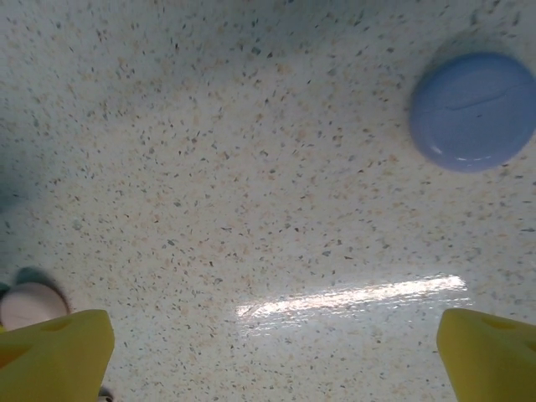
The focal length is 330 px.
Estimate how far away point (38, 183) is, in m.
0.224
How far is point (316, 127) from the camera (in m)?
0.168
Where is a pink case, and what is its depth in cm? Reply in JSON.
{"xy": [29, 303], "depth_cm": 23.8}
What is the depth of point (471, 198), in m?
0.157
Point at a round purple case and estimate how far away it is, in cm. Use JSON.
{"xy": [473, 111], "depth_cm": 13.1}
